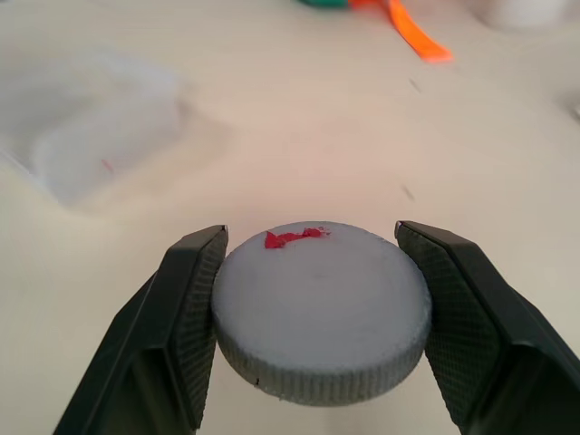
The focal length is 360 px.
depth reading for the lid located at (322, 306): 7.2 centimeters
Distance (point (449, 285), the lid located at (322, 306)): 2.6 centimeters
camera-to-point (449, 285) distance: 7.1 centimeters
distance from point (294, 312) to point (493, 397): 3.7 centimeters
